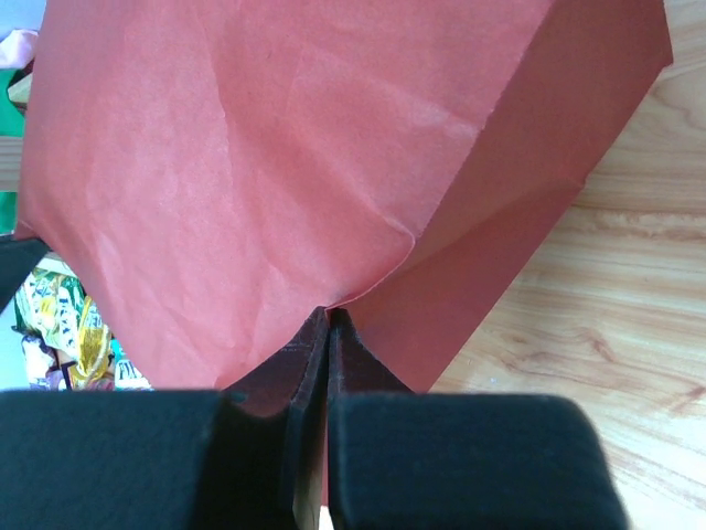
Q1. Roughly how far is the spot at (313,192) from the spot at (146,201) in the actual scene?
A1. Approx. 11.5 cm.

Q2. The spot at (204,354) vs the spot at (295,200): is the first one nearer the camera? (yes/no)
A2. No.

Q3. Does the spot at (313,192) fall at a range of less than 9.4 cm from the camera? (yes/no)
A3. No.

